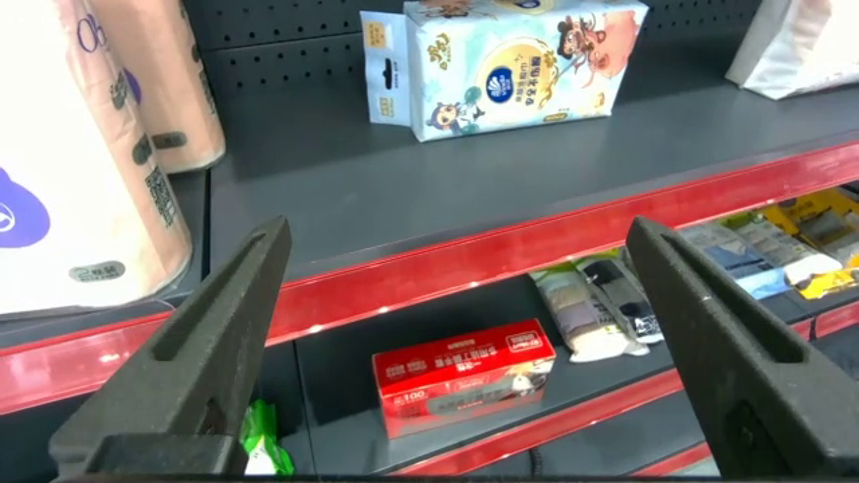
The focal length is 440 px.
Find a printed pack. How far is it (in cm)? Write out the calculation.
Pixel: (505, 69)
Edges: (367, 70), (624, 70)
Span in pixels = 624 − 367 = 257 px
Actual span ≈ 24.3 cm
Depth = focal length × actual span / span in pixels = 440 × 24.3 / 257 = 41.6 cm
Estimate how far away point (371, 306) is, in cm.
31.7
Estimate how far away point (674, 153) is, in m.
0.397
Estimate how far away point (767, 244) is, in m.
0.840
